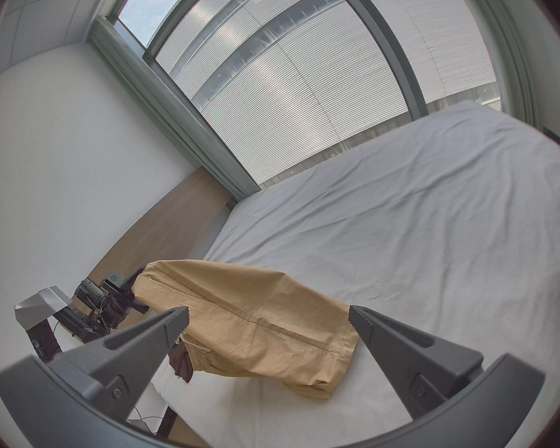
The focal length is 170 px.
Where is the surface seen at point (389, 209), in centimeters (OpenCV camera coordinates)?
(34.7, -4.4, 49.6)

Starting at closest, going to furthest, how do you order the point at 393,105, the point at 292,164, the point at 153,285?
the point at 153,285, the point at 393,105, the point at 292,164

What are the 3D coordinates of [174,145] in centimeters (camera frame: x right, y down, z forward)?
(-92.8, -69.9, 126.9)

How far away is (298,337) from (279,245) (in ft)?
1.427

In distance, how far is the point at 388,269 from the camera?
369mm

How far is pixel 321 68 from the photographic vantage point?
86.2 centimetres

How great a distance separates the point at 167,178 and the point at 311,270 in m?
1.267

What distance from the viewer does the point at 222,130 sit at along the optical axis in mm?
1283

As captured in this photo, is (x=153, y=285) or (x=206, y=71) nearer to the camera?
(x=153, y=285)

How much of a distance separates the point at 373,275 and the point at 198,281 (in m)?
0.394

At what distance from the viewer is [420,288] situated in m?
0.290

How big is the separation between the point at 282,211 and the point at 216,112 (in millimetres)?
1025

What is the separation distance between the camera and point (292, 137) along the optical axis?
3.998 feet

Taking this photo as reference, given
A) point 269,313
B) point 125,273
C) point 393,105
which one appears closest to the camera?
point 269,313

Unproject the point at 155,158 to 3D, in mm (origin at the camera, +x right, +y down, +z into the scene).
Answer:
(-982, -521, 1105)

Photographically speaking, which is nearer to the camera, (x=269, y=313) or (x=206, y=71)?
(x=269, y=313)

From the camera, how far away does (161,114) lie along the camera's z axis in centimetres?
106.0

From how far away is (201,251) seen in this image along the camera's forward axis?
3.740 ft

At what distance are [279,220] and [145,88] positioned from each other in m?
1.523

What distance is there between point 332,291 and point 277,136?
1183mm

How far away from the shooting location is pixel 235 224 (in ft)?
3.851

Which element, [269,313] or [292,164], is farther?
[292,164]

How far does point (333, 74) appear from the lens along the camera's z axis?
87.5cm
